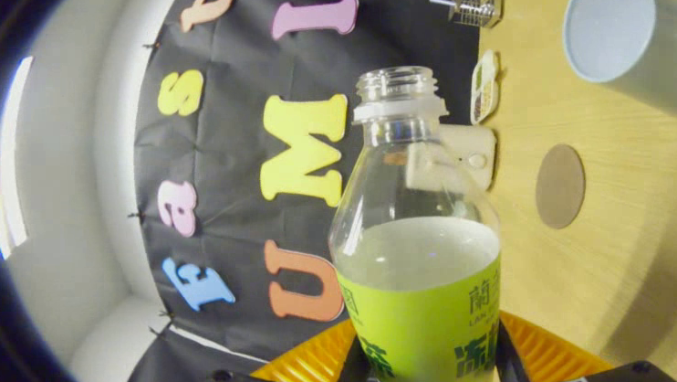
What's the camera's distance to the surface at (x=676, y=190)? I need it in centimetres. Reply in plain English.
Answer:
Looking through the camera, the surface at (x=676, y=190) is about 7.8 centimetres away.
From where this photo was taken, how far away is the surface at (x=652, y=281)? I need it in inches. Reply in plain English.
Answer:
Looking through the camera, the surface at (x=652, y=281) is about 3.4 inches away.
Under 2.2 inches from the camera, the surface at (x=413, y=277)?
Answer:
no
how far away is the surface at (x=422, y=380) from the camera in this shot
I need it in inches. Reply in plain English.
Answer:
The surface at (x=422, y=380) sits 3.1 inches from the camera.
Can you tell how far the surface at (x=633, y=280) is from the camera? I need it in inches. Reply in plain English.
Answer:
From the viewpoint of this photo, the surface at (x=633, y=280) is 4.2 inches away.
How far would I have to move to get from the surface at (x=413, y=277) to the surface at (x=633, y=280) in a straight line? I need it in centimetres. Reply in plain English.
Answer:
As the crow flies, the surface at (x=413, y=277) to the surface at (x=633, y=280) is 17.2 centimetres.
